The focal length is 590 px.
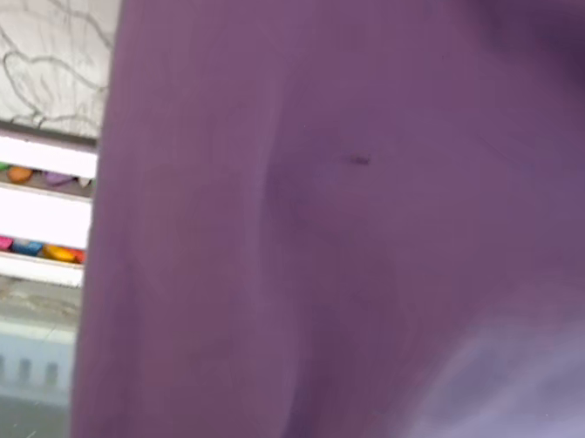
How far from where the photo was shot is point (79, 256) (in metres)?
0.20

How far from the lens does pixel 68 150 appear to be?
0.545ft

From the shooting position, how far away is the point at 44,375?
0.23m

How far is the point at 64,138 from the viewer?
0.542 ft

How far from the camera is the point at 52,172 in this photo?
0.17 metres

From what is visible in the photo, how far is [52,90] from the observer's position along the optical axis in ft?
0.50

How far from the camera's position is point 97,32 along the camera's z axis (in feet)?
0.47

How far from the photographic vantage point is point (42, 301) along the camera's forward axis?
203 millimetres

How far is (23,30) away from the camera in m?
0.14
